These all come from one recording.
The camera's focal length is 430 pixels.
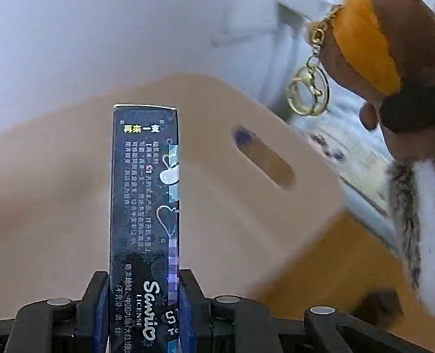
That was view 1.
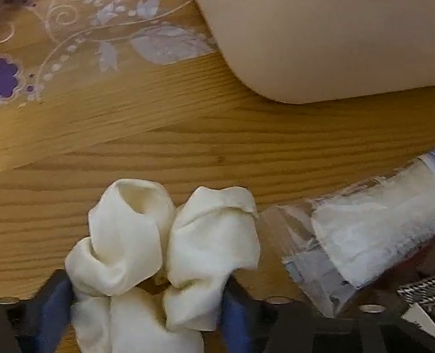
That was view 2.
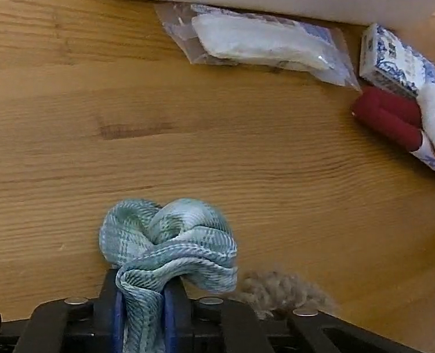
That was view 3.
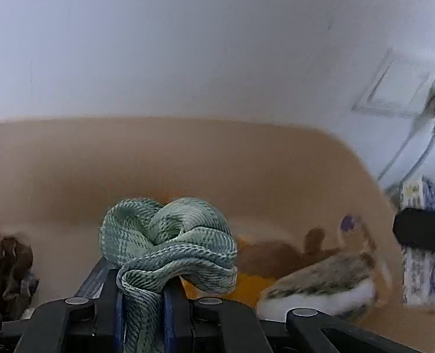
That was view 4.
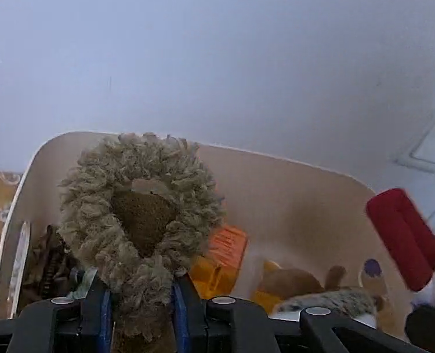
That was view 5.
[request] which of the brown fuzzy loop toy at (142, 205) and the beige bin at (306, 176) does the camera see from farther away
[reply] The beige bin is the more distant one.
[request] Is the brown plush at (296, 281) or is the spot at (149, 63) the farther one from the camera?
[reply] I'd go with the brown plush at (296, 281).
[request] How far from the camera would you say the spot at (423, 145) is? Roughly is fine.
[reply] Somewhere near 444 mm.
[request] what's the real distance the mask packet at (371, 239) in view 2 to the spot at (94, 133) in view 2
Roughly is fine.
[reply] It comes to 122 mm.
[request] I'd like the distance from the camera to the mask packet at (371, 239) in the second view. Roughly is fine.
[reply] Depth: 166 mm.
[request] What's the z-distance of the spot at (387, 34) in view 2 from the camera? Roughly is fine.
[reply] Roughly 137 mm.
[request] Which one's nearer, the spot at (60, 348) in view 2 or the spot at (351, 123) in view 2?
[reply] The spot at (60, 348) in view 2, I think.
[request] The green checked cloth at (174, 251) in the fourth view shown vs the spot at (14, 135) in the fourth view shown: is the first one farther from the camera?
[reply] no
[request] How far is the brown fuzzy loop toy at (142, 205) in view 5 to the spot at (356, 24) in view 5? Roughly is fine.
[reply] roughly 267 mm
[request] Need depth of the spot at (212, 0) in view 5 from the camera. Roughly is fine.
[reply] That's 291 mm.
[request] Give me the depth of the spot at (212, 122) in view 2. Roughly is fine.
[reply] The spot at (212, 122) in view 2 sits about 183 mm away.
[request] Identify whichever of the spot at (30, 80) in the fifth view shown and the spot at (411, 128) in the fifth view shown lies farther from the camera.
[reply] The more distant is the spot at (411, 128) in the fifth view shown.
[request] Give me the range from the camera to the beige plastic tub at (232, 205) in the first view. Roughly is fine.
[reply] 455 mm from the camera.
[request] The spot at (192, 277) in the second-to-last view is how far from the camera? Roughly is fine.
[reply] 127 mm.
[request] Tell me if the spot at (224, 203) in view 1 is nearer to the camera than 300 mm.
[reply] no
